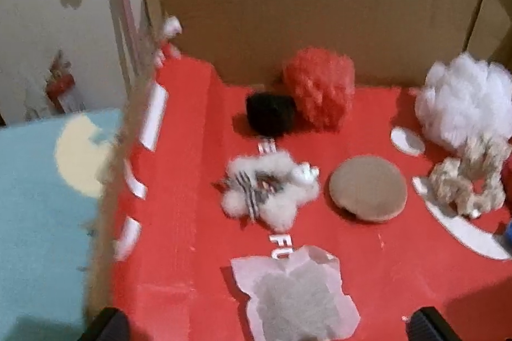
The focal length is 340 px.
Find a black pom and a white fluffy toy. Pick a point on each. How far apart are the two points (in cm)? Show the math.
Black pom: pixel (270, 113), depth: about 23.1 cm
White fluffy toy: pixel (267, 189), depth: about 20.9 cm
Difference across the image: about 5.5 cm
Depth difference = 23.1 - 20.9 = 2.2 cm
Straight-line distance = sqrt(difference across the image^2 + depth difference^2) = sqrt(5.5^2 + 2.2^2) = 5.9 cm
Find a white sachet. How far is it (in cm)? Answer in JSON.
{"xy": [296, 310], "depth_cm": 16.6}
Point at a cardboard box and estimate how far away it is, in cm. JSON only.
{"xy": [323, 1], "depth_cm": 23.1}
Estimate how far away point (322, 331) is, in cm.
16.3
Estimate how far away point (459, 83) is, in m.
0.223
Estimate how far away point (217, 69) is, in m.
0.276
